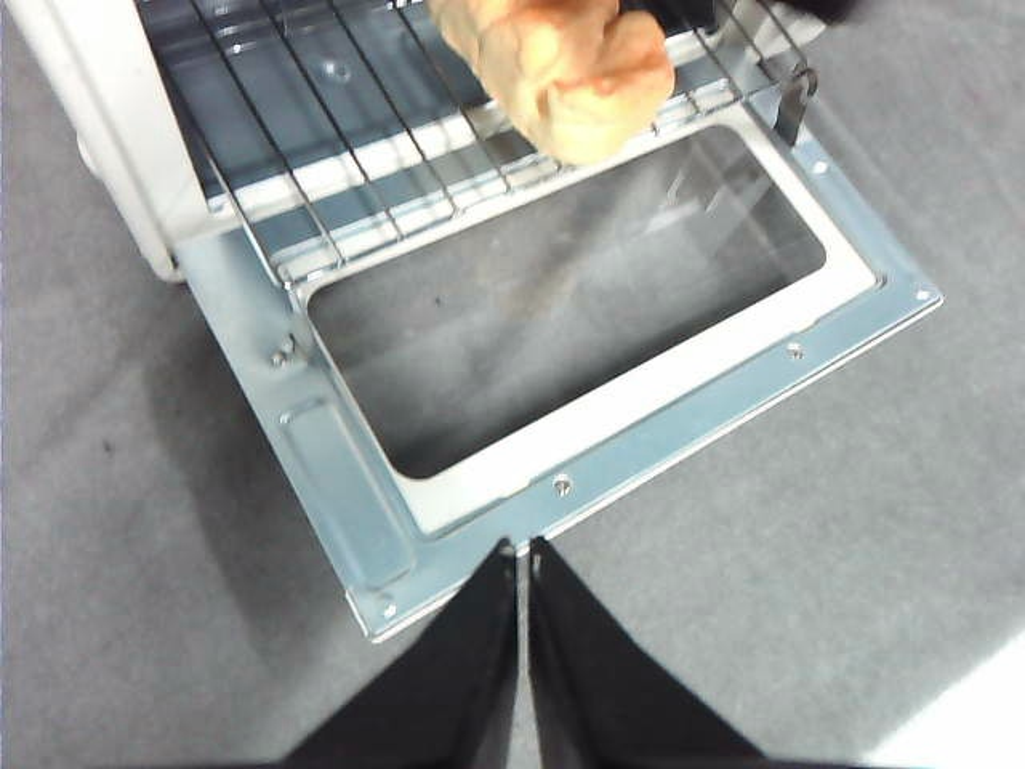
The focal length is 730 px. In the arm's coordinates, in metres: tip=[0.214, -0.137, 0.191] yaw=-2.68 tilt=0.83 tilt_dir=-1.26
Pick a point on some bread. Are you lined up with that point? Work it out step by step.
Bread: at (561, 72)
Going straight down, the gripper lands at: (460, 646)
Offset right in the picture ≈ 0.022 m
Offset up in the picture ≈ 0.176 m
Picture right, in the arm's axes = (cos(yaw), sin(yaw)) = (cos(-2.68), sin(-2.68)) = (-0.895, -0.445)
Picture up, in the arm's axes = (-sin(yaw), cos(yaw)) = (0.445, -0.895)
Move = offset right * picture right + offset up * picture up = 0.022 * (-0.895, -0.445) + 0.176 * (0.445, -0.895) = (0.059, -0.167) m
New position = tip + move = (0.214, -0.137) + (0.059, -0.167) = (0.273, -0.304) m
Length of the move = sqrt(0.059^2 + (-0.167)^2) = 0.177 m
Lined up (within 0.02 m)? 0.177 >= 0.02, so no
